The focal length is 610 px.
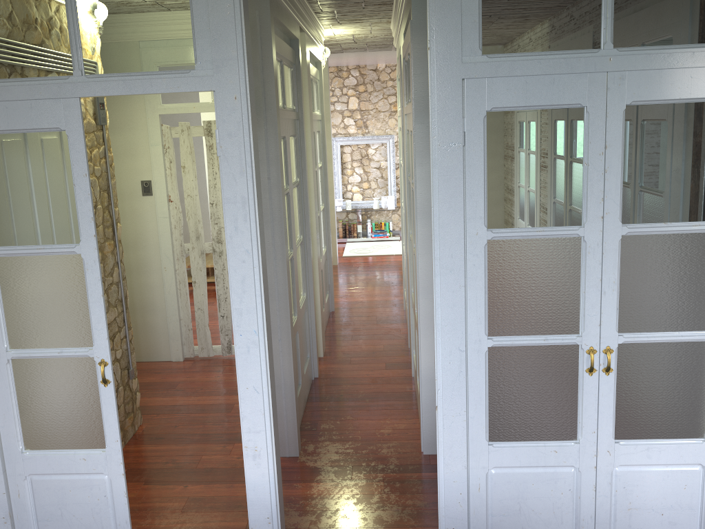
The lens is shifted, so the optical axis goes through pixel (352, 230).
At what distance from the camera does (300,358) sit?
4316 mm

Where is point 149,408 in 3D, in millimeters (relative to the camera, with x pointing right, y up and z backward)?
(-1523, -1335, -4580)

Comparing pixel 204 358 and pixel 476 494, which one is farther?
pixel 204 358

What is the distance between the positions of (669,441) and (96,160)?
3407 millimetres

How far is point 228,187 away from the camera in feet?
7.62

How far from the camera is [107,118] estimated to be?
156 inches

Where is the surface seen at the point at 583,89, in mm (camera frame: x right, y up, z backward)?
(838, 509, -2210)

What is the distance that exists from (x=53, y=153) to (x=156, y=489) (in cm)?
215

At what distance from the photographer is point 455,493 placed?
2.50 meters

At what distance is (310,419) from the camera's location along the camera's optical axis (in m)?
4.30

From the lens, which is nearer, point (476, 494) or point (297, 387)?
point (476, 494)

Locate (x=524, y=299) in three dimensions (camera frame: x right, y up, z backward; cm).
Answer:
(67, -27, -237)

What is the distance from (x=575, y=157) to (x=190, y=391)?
3.67m

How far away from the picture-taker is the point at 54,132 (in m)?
2.34

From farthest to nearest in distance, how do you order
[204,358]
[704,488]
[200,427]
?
[204,358] → [200,427] → [704,488]

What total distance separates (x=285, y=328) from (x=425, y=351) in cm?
86

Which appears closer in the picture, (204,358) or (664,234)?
(664,234)

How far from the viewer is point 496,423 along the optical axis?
2468 mm

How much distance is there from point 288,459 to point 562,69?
2.81m

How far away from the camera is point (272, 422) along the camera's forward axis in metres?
2.52

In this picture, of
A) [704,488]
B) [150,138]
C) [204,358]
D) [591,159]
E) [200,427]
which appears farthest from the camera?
[204,358]

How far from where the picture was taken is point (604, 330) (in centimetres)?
236

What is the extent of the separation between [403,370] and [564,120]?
127 inches
